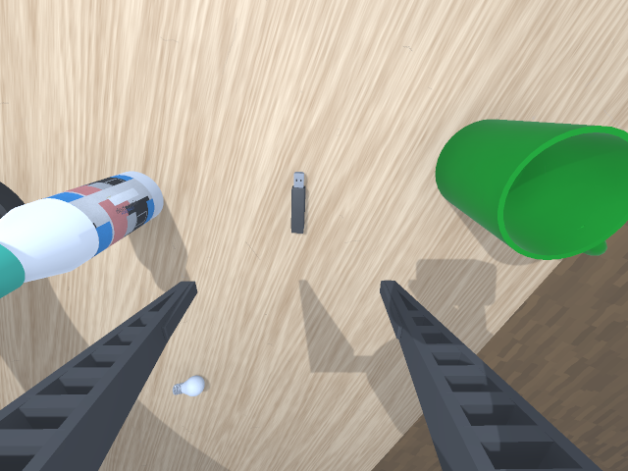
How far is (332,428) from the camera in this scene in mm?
376

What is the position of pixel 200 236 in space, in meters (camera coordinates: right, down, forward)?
(-0.107, 0.001, 0.263)

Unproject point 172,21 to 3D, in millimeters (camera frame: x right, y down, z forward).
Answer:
(-99, -149, 194)

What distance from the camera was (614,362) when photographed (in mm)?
1154

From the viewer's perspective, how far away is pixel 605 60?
0.196 meters

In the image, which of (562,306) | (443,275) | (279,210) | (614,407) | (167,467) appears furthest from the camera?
(614,407)

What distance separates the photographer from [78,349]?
1.078 ft

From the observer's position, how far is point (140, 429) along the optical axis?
389 mm

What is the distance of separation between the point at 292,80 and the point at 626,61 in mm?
236

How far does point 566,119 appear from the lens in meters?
0.213

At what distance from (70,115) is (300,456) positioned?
1.598ft

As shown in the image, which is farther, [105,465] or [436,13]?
[105,465]

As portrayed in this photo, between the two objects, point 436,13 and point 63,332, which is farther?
point 63,332

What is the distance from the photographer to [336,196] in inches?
9.56

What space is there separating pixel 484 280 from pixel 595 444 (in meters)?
1.918

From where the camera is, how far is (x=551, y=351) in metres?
1.139

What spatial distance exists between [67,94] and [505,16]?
32.3 centimetres
